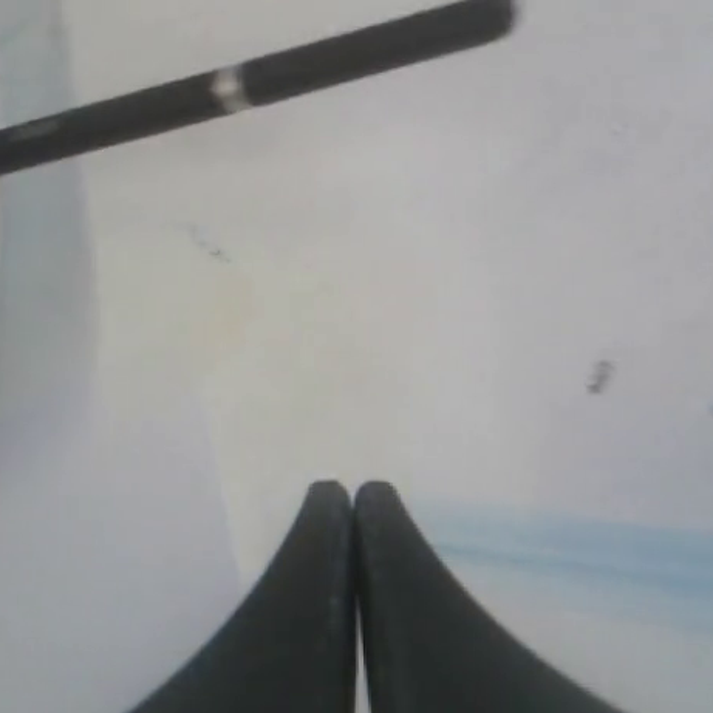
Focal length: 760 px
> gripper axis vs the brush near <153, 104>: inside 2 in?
No.
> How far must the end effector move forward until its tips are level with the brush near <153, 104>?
0.071 m.
